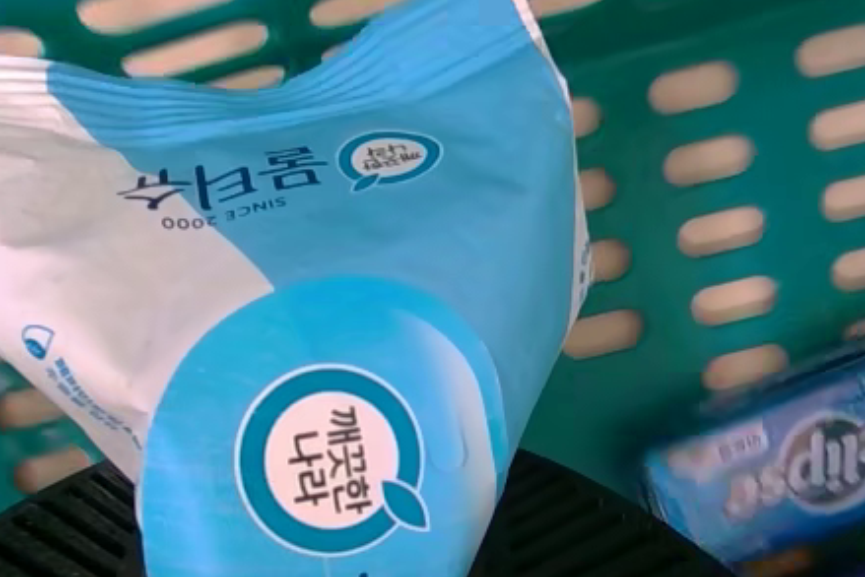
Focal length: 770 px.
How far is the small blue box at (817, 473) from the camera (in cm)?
17.9
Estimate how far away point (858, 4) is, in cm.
18.3
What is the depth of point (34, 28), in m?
0.114
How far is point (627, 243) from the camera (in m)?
0.193
